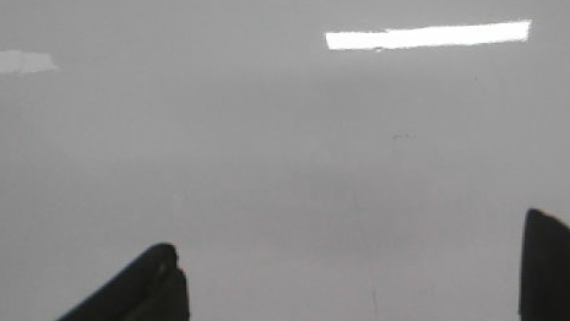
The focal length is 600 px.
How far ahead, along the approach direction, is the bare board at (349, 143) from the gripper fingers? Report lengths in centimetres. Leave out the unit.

22.3

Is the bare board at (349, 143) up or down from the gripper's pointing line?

down

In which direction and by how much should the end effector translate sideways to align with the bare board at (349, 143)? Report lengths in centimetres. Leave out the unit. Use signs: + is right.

-0.2

